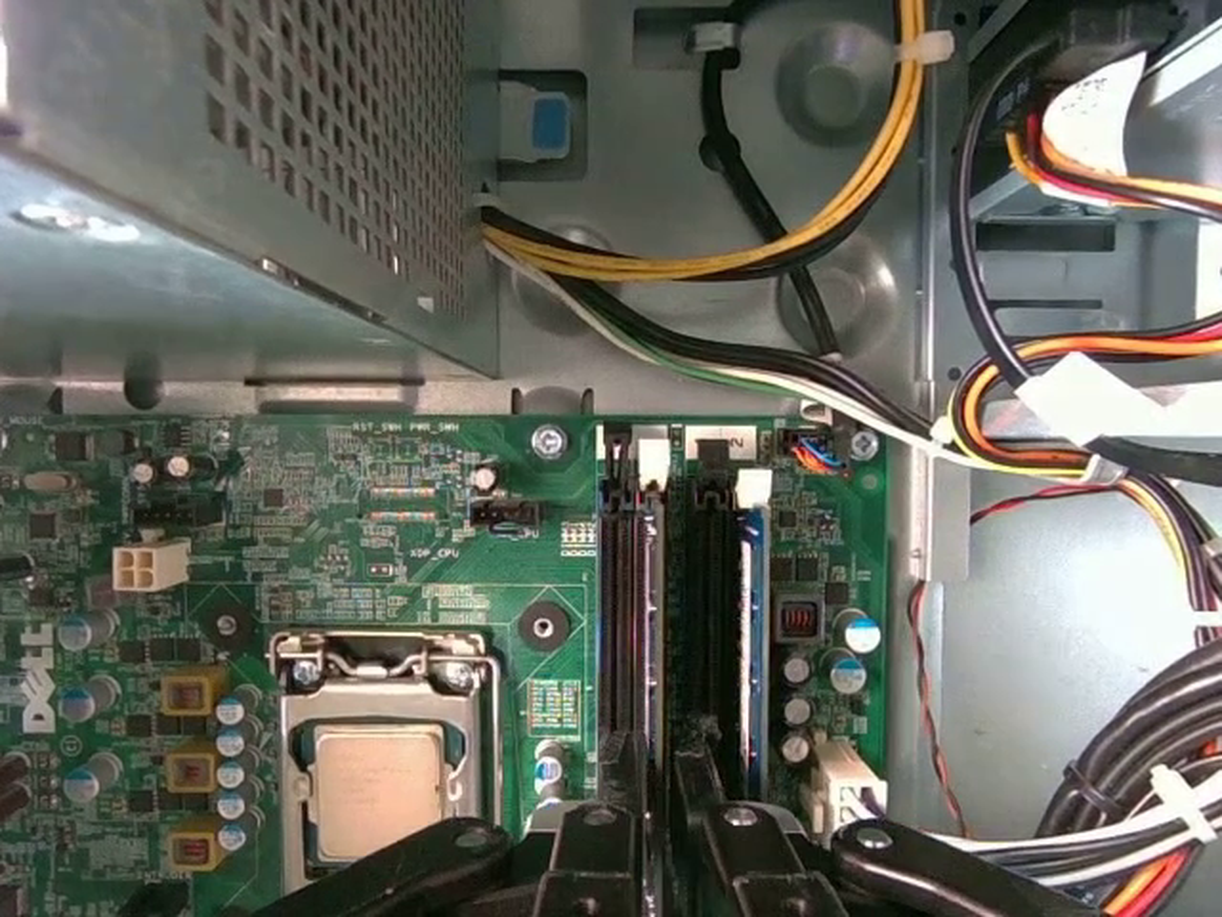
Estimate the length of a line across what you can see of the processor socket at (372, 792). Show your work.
Physical span ≈ 3.1 cm
Endpoints: (312, 792), (445, 792)
Span in the image = 445 − 312 = 133 px
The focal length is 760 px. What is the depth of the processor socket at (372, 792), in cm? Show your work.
Distance = focal length × physical span / span in the image = 760 × 3.1 / 133 = 17.7 cm
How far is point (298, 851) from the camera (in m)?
0.17
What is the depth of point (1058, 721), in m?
0.20
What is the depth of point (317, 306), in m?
0.08
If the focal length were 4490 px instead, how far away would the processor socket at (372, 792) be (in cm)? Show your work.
Distance = focal length × physical span / span in the image = 4490 × 3.1 / 133 = 104.7 cm
